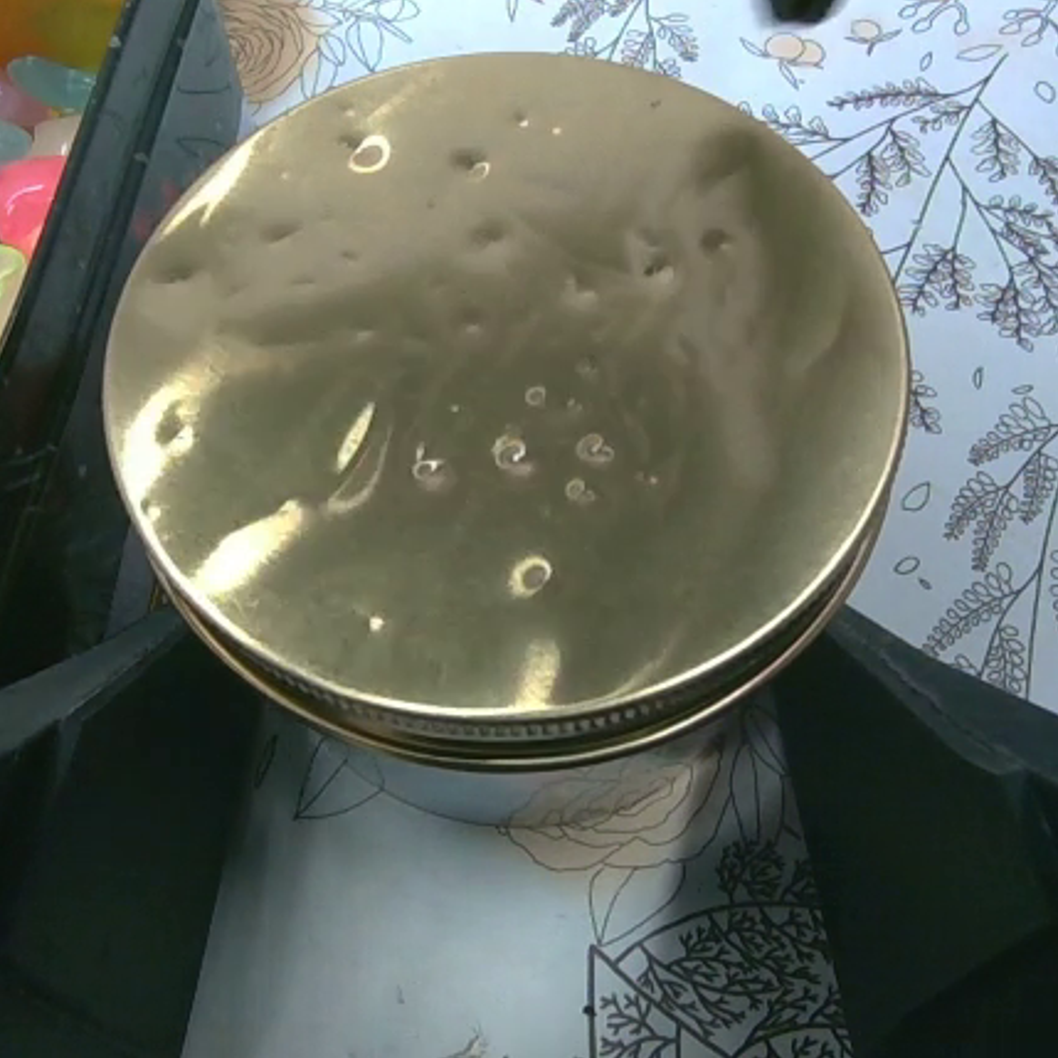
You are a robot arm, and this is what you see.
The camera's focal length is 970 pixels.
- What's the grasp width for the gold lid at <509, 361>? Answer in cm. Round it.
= 8
